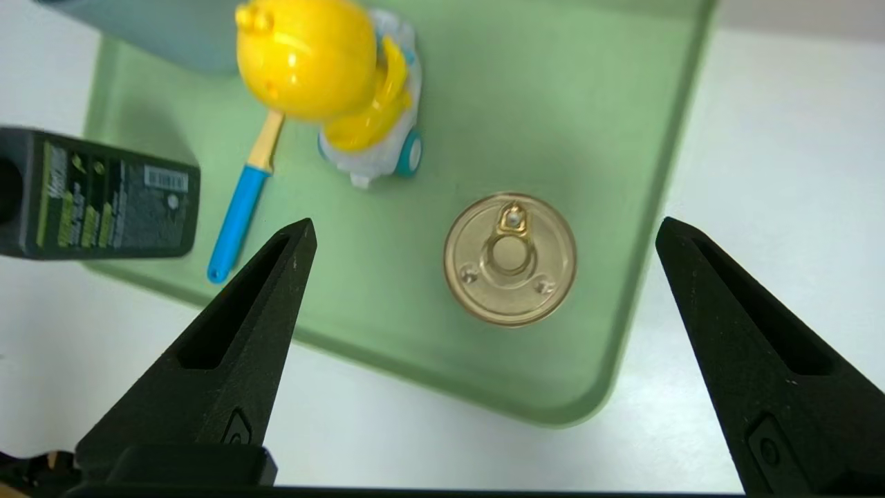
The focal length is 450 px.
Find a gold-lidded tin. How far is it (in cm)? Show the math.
Location: (511, 253)
Endpoints: (449, 235), (572, 284)
Size in the image = √((572 - 449)² + (284 - 235)²) = 132 px
Real size ≈ 6.6 cm
Distance = focal length × real size / size in the image = 450 × 6.6 / 132 = 22.5 cm
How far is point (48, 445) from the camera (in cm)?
32.7
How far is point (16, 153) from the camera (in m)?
0.203
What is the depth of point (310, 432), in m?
0.288
